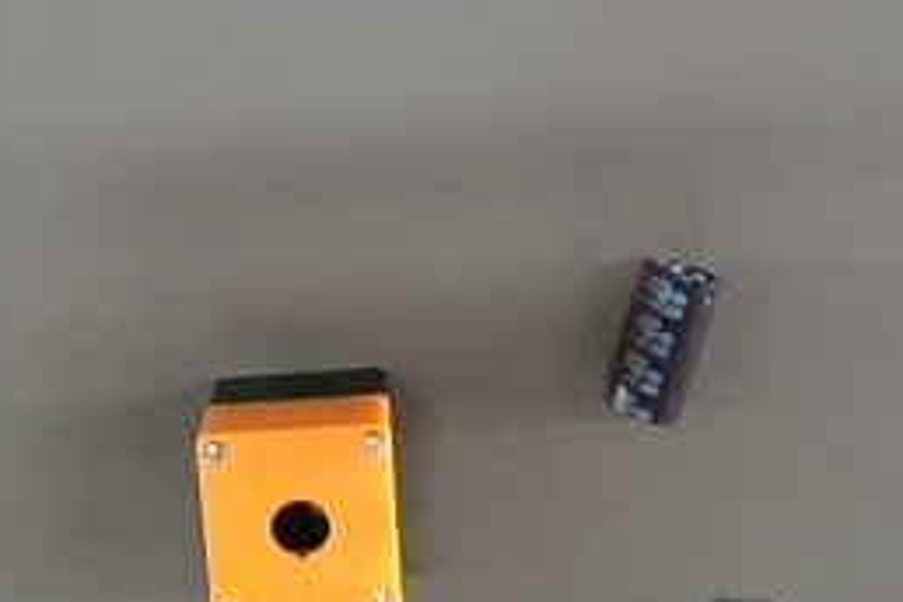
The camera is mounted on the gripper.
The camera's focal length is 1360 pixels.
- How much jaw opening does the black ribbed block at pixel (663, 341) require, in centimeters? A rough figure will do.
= 3
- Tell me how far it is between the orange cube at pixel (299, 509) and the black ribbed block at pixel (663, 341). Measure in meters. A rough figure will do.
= 0.16
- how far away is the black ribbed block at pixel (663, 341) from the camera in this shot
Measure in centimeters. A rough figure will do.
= 54
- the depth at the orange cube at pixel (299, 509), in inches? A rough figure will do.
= 21
